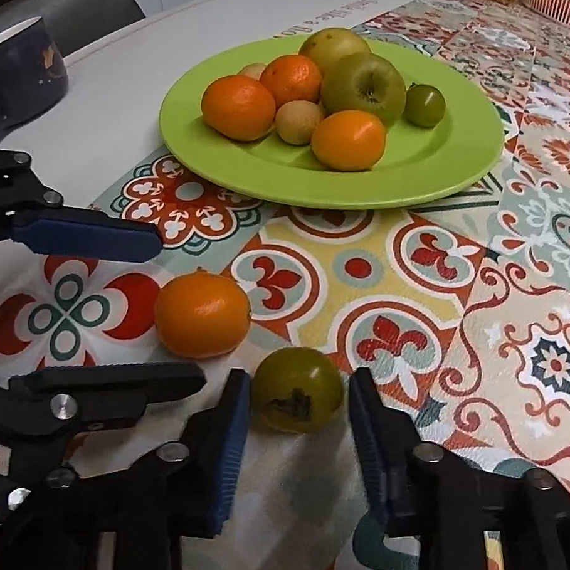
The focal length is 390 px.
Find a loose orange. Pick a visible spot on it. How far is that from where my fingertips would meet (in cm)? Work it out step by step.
Where the fingertips would meet: at (302, 382), depth ≈ 12.9 cm
Loose orange: at (203, 315), depth ≈ 12.7 cm
Ahead = object depth - fingertip depth = 12.7 - 12.9 = -0.2 cm
Right of the fingertips ≈ -3.3 cm
Down from the fingertips ≈ -2.3 cm
Straight-line distance = √(ahead² + right² + down²) = √((-0.2)² + (-3.3)² + (-2.3)²) = 4.0 cm
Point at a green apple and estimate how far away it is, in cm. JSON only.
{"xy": [364, 85], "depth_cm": 18.8}
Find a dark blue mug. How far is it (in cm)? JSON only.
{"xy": [18, 79], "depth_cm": 23.4}
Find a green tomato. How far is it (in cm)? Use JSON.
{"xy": [296, 389], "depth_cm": 11.2}
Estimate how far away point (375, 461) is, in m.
0.082
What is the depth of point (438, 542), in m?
0.052
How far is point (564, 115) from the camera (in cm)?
27.0
